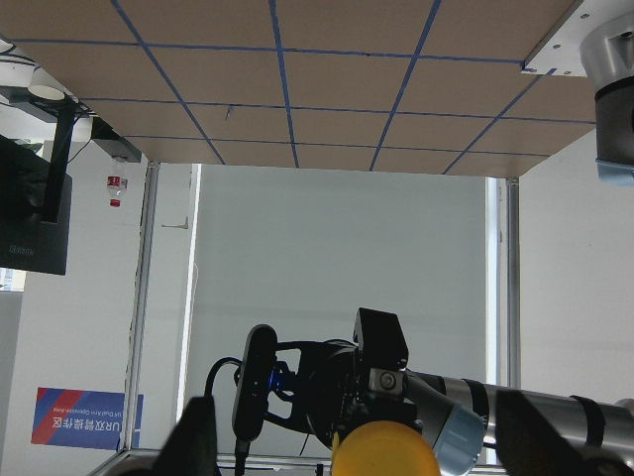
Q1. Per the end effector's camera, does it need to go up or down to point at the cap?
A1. down

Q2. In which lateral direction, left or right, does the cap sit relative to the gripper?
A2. right

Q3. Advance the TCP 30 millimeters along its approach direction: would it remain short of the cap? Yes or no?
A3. Yes

